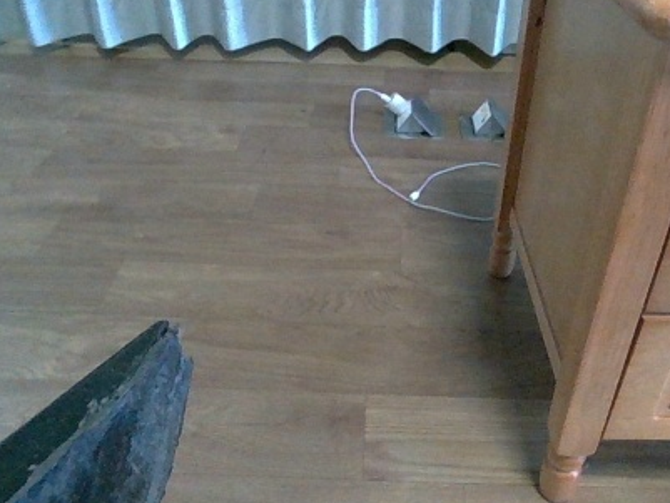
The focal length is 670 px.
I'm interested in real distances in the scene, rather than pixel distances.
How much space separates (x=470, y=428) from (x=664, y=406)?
0.247 meters

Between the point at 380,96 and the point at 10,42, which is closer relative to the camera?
the point at 380,96

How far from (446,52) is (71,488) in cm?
178.6

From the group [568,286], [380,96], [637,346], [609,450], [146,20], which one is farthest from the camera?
[146,20]

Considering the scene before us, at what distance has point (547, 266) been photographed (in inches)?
26.87

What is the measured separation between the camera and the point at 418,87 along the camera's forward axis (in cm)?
156.0

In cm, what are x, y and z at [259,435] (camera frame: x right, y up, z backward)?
(-8.3, -20.5, -76.8)

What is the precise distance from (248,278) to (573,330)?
554 millimetres

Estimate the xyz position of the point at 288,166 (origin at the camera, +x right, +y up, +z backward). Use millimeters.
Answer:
(-87, 162, -1263)

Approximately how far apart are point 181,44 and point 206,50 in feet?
0.293

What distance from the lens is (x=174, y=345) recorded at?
0.330 ft

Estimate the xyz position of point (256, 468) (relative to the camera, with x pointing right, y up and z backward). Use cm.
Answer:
(-8.2, -23.1, -73.1)

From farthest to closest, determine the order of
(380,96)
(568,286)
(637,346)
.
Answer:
(380,96)
(568,286)
(637,346)

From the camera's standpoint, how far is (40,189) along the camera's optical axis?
121.1 cm

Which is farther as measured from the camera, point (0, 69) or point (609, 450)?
point (0, 69)

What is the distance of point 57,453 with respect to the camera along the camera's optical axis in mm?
75

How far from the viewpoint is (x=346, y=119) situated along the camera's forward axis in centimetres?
142.5

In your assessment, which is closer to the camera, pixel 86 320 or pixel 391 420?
pixel 391 420

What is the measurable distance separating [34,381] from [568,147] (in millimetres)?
680

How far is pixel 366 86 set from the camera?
1570mm

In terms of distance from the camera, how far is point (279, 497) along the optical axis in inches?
27.68

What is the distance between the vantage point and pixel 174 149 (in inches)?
52.05

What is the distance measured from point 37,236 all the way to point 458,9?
112.6cm
